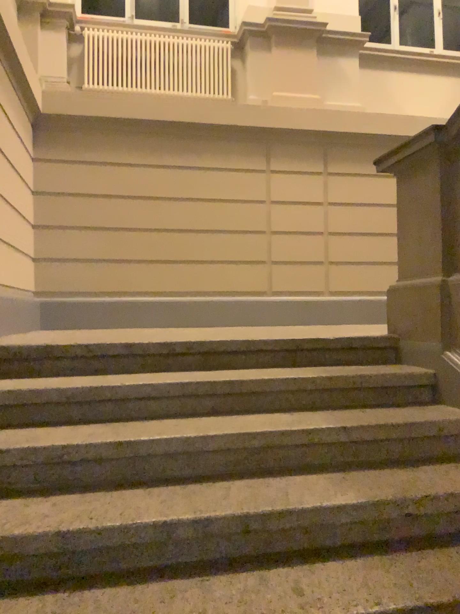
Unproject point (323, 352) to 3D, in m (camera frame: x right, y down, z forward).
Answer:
(0.48, 0.27, 2.63)

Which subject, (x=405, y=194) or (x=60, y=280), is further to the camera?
(x=60, y=280)

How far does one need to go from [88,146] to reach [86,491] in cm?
376

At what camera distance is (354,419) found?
6.53ft

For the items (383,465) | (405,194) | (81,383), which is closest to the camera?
(383,465)

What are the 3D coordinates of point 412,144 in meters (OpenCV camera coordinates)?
(0.91, -0.78, 2.55)

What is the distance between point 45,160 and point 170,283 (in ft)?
5.18

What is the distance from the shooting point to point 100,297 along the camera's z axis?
15.4 ft

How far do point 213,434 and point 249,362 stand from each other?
2.06 ft

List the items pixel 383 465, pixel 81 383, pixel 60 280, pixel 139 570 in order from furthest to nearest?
1. pixel 60 280
2. pixel 81 383
3. pixel 383 465
4. pixel 139 570

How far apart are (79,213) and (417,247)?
3.20 meters

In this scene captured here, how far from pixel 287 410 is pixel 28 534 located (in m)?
1.12

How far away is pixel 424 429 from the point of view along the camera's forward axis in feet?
6.72

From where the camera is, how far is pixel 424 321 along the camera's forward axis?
2.52m

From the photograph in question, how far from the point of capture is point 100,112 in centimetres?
478

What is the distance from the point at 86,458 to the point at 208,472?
432 millimetres

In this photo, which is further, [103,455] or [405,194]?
[405,194]

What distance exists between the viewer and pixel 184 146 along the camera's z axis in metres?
4.99

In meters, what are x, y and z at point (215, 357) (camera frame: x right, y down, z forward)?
(-0.06, 0.27, 2.47)

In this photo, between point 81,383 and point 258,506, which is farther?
point 81,383

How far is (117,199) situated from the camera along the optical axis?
4.79 m

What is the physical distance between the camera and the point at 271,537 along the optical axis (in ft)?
5.13

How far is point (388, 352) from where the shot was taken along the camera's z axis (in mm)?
2658
